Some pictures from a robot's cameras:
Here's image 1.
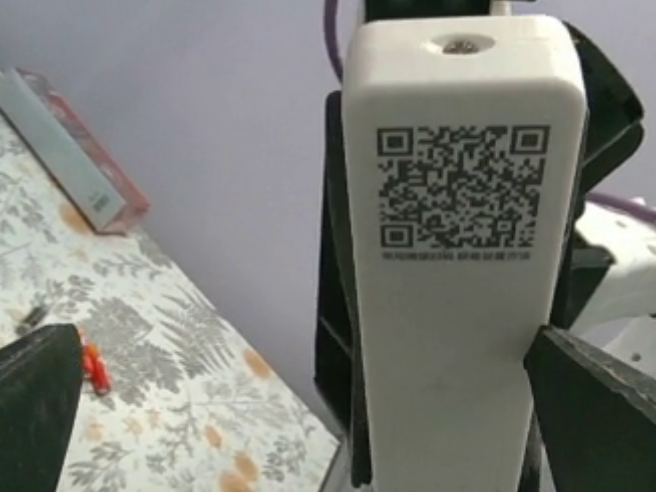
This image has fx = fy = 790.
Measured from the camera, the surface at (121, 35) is 88.2 centimetres away.
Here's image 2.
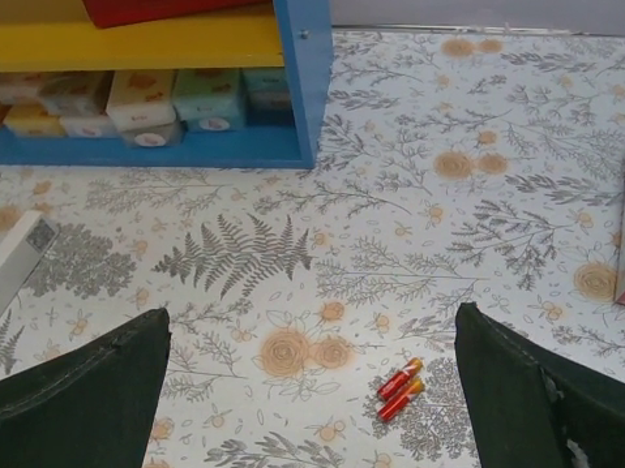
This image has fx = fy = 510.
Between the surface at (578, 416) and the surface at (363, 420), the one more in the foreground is the surface at (578, 416).
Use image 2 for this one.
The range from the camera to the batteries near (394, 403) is 39.0 centimetres.
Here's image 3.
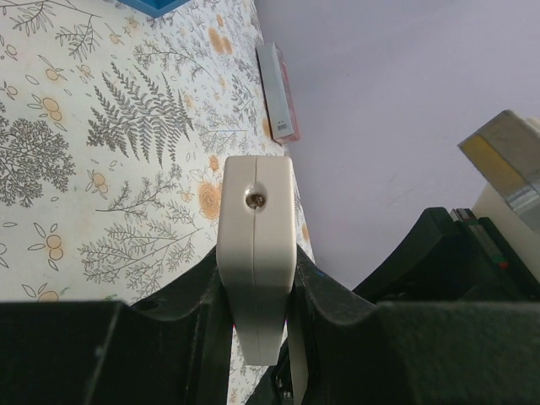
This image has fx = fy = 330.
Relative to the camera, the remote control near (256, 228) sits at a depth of 8.5 centimetres.
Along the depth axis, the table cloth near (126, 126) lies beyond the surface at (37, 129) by 7.5 centimetres.
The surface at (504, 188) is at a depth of 11.7 centimetres.
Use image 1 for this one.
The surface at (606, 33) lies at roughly 79.2 centimetres from the camera.
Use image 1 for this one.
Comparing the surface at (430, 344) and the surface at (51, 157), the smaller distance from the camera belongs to the surface at (430, 344).
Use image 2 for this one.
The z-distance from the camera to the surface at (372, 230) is 50.1 centimetres.
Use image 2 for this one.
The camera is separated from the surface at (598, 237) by 46.7 centimetres.
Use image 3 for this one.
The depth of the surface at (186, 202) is 34.8 centimetres.
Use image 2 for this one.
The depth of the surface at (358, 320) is 44.5 centimetres.
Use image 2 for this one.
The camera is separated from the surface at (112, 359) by 10.8 centimetres.
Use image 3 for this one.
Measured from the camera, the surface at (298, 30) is 73.8 centimetres away.
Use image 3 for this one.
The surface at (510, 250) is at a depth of 15.4 centimetres.
